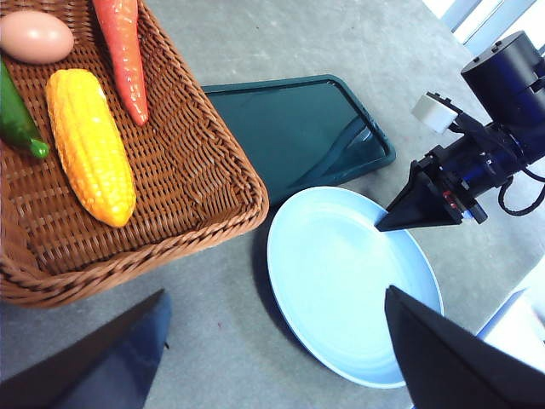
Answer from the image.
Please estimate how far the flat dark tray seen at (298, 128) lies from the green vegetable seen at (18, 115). 29.6 cm
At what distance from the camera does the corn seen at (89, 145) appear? 28.1 cm
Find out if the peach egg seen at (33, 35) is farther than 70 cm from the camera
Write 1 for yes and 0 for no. 0
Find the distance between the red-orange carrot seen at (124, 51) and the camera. 35.2 cm
